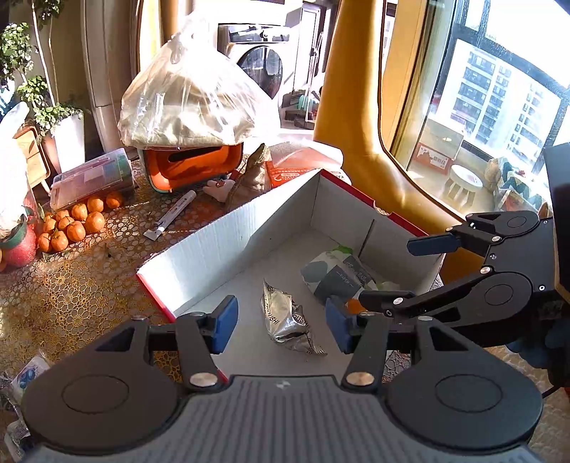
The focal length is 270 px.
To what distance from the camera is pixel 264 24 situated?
1367mm

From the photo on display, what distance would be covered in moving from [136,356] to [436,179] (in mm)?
2259

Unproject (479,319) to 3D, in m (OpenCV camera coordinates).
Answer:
(0.100, 0.042, 0.103)

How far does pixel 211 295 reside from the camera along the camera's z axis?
1.088 feet

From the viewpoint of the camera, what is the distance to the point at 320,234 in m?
0.43

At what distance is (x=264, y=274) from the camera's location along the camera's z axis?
14.37 inches

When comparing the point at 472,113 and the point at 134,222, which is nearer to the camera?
the point at 134,222

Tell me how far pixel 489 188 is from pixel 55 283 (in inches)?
100.31

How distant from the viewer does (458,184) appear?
162.3cm

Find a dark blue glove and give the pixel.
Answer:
(534, 351)

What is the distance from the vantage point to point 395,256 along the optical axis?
0.34 metres

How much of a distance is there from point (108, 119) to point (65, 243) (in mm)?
1303

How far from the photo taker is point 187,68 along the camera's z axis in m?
0.32

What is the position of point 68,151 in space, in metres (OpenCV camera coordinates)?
(-1.247, -0.499, 1.128)

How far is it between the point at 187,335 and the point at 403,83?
0.90 metres

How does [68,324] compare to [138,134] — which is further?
[138,134]

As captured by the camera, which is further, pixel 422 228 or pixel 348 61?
pixel 422 228

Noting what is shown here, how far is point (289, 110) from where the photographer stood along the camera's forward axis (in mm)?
2205
